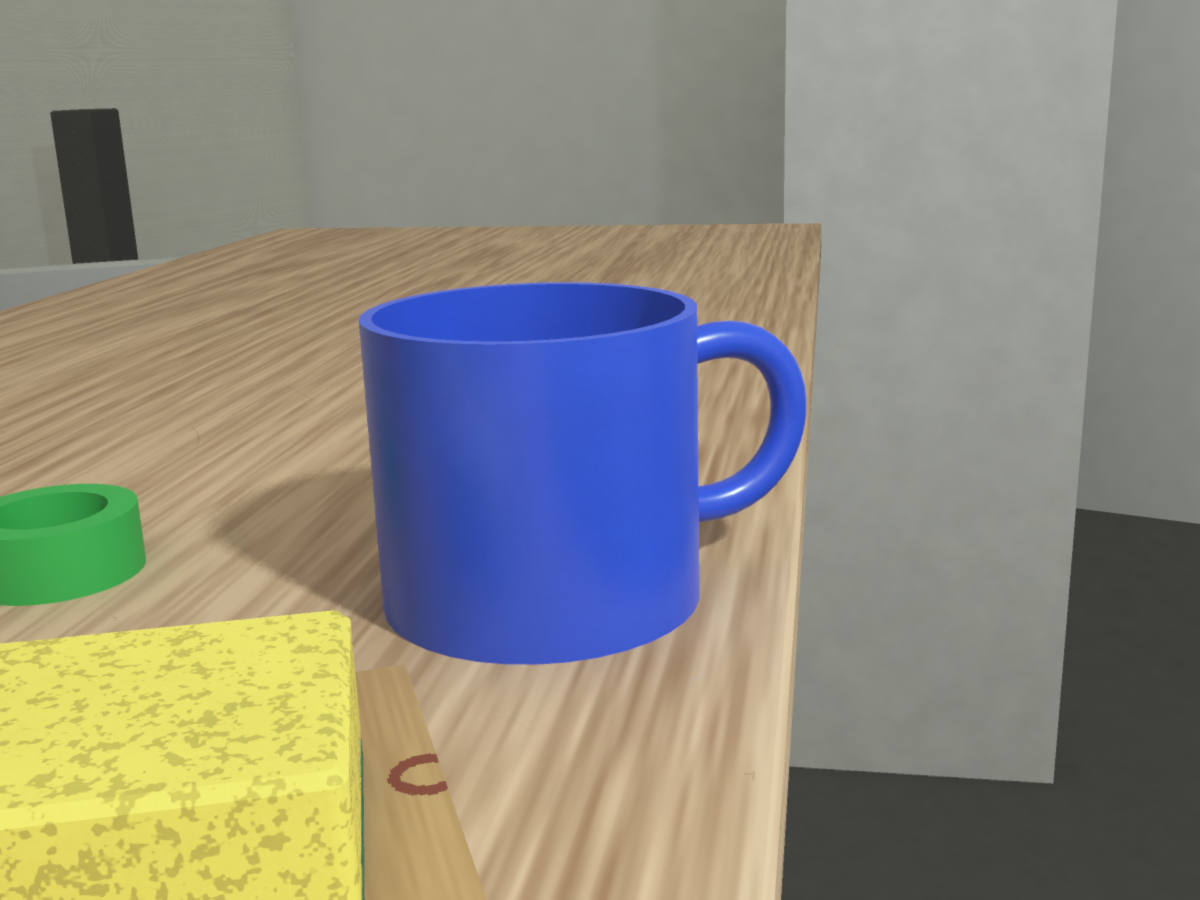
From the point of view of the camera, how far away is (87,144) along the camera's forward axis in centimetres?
258.1

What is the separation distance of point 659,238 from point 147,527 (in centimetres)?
70.8

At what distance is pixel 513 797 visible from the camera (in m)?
0.243

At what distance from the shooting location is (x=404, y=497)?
11.76 inches

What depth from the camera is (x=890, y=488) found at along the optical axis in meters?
1.848

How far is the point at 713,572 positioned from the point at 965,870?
156.9cm

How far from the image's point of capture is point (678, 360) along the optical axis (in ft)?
0.975

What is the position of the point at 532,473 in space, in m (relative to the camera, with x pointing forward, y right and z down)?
(0.284, -0.015, 0.005)

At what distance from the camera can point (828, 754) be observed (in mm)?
1989

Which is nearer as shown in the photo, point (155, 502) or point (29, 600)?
point (29, 600)

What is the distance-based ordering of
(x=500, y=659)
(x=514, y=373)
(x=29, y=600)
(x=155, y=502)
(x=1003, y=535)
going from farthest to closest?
(x=1003, y=535), (x=155, y=502), (x=29, y=600), (x=500, y=659), (x=514, y=373)

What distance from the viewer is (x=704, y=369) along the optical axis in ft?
1.920

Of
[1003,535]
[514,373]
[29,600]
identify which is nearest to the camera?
[514,373]

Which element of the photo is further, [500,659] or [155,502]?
[155,502]

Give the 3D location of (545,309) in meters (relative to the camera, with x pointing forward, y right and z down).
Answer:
(0.355, -0.015, -0.039)

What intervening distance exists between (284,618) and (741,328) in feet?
0.489

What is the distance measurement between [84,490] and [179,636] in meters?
0.158

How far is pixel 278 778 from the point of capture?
0.187 m

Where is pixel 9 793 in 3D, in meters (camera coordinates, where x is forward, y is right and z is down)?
(0.185, -0.087, 0.050)

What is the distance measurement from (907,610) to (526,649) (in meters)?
1.683

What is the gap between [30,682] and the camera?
220 millimetres

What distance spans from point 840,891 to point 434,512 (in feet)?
5.151
